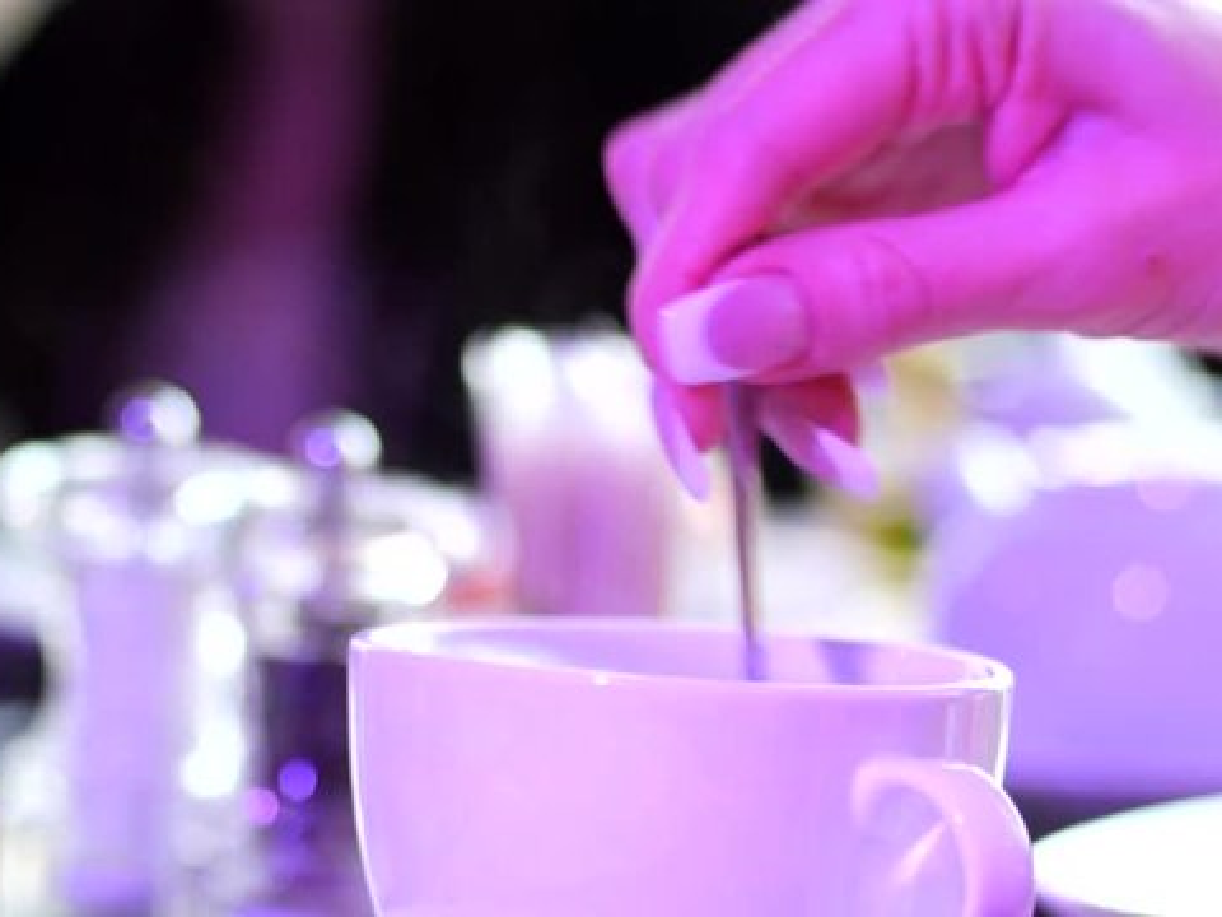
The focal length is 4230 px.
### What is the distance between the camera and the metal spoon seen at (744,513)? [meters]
0.667 meters.

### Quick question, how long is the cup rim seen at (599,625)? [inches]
3.9 inches.

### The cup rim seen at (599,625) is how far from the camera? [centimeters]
66.9 centimeters.

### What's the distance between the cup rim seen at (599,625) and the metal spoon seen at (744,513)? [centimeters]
2.9 centimeters.

